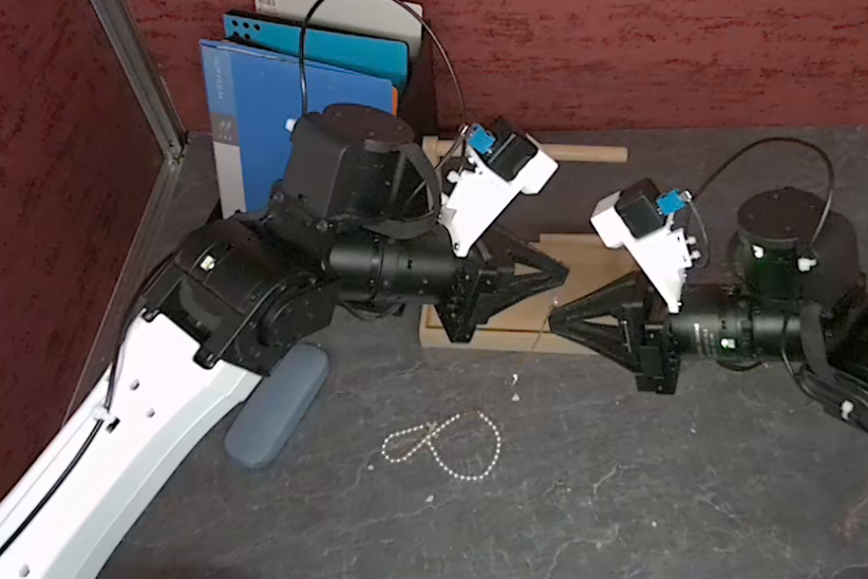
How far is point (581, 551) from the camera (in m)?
0.839
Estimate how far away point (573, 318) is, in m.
0.600
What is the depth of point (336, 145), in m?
0.434
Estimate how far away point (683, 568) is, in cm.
82.6
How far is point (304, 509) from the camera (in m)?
0.865
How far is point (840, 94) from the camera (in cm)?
120.7
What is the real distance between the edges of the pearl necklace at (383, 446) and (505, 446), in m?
0.145
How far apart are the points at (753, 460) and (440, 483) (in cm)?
37.1
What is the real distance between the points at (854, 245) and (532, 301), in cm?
22.7
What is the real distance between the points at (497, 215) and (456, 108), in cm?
74.6
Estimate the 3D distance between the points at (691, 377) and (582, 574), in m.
0.281
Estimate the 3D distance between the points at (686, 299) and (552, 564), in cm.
42.5
